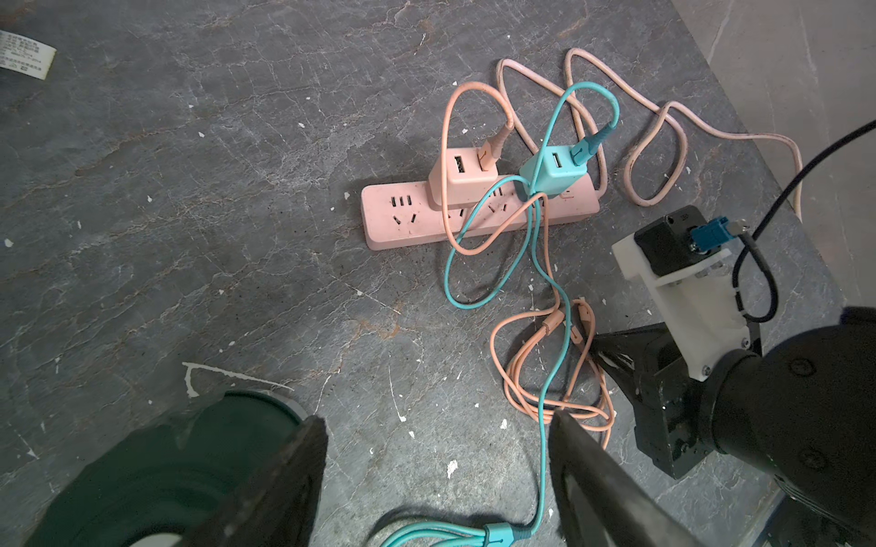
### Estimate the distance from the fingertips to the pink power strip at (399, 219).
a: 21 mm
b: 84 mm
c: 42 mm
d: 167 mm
d

